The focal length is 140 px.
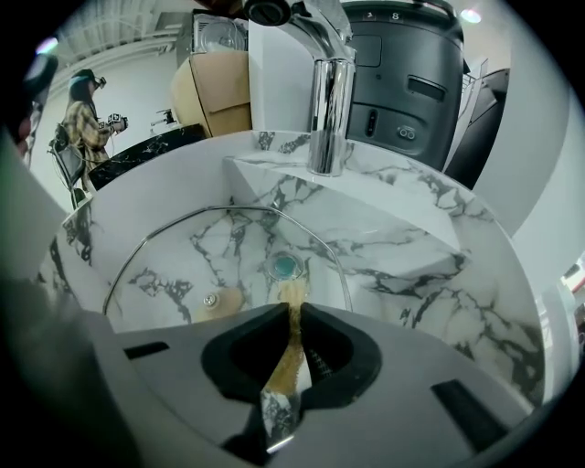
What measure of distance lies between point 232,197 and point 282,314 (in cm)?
28.7

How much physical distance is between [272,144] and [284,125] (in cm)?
49.5

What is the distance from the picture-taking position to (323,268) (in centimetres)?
21.7

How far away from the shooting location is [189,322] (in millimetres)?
143

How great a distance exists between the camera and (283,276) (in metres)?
0.207

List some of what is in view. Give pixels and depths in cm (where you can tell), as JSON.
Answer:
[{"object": "teal drain", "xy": [284, 266], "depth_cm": 22.0}, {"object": "chrome faucet", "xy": [329, 100]}, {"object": "glass pot lid", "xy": [229, 257]}, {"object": "marble sink", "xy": [412, 238], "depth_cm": 10.8}]

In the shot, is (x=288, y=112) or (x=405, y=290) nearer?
(x=405, y=290)

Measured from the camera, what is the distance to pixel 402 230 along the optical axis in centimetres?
11.2

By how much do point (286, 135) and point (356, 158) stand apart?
0.425ft

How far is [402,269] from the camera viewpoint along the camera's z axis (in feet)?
0.432

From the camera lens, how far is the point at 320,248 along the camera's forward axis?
0.206m

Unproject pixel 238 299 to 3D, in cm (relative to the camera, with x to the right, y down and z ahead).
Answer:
(-7.5, 8.6, 17.0)

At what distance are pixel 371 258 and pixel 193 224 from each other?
0.325 m

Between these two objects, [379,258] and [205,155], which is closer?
[379,258]

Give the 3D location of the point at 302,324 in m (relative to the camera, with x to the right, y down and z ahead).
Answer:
(0.007, 0.070, 0.097)

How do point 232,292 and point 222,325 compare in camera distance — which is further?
point 232,292

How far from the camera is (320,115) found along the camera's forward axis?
0.413 feet

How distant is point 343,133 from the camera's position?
129 mm
